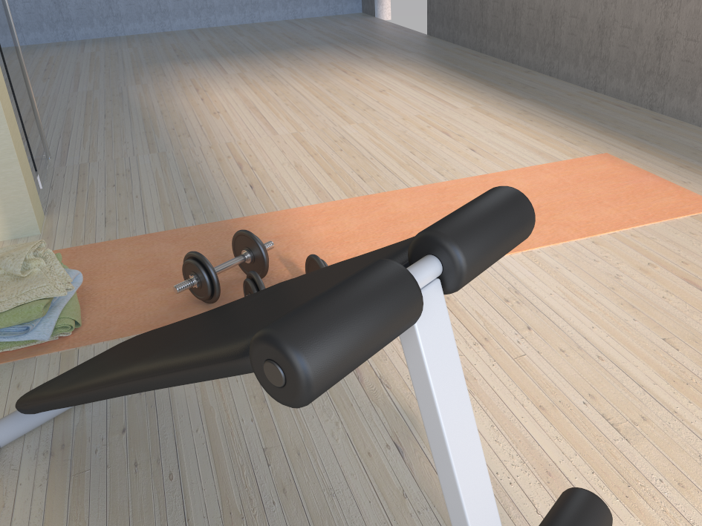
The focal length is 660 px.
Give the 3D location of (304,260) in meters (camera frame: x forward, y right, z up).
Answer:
(2.32, -0.16, 0.01)

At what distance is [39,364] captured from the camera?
72.9 inches

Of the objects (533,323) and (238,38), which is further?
(238,38)

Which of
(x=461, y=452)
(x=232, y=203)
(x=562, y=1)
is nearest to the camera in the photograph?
(x=461, y=452)

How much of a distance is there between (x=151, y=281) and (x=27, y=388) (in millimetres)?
579

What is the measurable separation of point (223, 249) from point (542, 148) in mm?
1712

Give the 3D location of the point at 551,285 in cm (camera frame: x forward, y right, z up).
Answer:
(208, 64, -7)

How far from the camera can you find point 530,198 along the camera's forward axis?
8.82ft

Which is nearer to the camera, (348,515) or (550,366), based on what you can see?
(348,515)

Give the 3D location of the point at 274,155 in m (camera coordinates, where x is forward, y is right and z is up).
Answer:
(3.35, -0.39, 0.55)

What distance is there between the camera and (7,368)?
184cm

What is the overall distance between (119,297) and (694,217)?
6.85ft

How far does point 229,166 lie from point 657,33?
241cm

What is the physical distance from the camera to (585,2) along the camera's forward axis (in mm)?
4052

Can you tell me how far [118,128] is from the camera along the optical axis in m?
3.93

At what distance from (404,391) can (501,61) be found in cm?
403

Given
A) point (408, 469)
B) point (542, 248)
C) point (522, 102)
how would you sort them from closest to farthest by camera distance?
point (408, 469)
point (542, 248)
point (522, 102)

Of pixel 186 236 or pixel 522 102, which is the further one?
pixel 522 102

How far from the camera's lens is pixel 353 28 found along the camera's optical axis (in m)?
6.85

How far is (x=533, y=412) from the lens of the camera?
1566 millimetres

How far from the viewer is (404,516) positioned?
4.33ft

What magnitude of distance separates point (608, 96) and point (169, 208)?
275 cm

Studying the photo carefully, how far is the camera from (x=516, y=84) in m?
4.38
